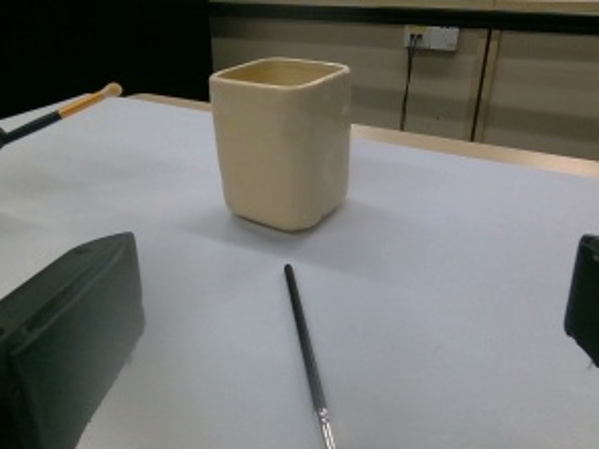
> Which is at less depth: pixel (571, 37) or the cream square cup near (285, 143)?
The closer one is the cream square cup near (285, 143).
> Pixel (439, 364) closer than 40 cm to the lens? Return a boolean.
true
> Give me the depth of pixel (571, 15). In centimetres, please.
92.5 cm, roughly.
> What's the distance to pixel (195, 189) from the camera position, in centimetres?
Pixel (195, 189) sits about 40.3 cm away.
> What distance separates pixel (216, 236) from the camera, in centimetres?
33.3 cm or so.
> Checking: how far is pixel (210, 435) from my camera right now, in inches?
It's 7.7 in away.
